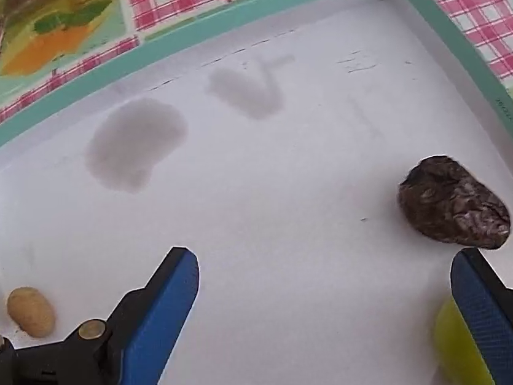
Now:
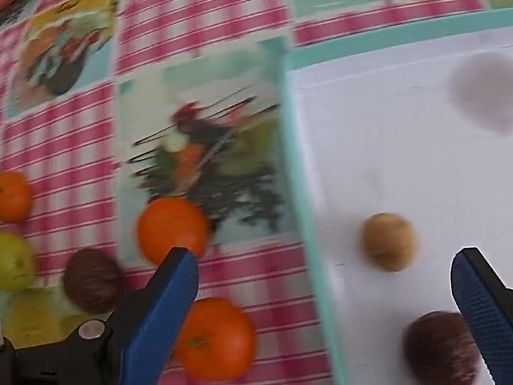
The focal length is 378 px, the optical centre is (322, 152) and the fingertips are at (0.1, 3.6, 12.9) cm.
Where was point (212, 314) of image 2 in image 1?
out of view
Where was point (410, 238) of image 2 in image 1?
[40, 309]
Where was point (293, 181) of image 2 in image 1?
out of view
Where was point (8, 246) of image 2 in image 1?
out of view
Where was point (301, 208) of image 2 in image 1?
out of view
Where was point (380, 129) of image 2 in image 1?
[34, 206]
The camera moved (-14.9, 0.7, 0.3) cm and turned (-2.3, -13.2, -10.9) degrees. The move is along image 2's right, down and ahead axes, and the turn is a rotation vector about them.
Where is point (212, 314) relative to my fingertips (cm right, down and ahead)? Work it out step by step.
Match in image 1: out of view, so can't triangulate
Estimated depth ≈ 14.1 cm
Right of the camera ≈ -4.5 cm
Down from the camera ≈ 6.7 cm
Offset = (right, down, depth) − fingertips = (-4.5, 6.7, 14.1) − (0.1, 3.6, 12.9) = (-4.6, 3.1, 1.2) cm
Between the fingers? no
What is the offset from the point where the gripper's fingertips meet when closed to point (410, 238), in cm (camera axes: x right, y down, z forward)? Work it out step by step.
Match in image 1: (40, 309)
Lens distortion: too large to triangulate
Estimated depth ≈ 15.4 cm
Right of the camera ≈ 3.7 cm
Down from the camera ≈ 3.7 cm
Offset = (right, down, depth) − fingertips = (3.7, 3.7, 15.4) − (0.1, 3.6, 12.9) = (3.6, 0.1, 2.5) cm
Between the fingers? no
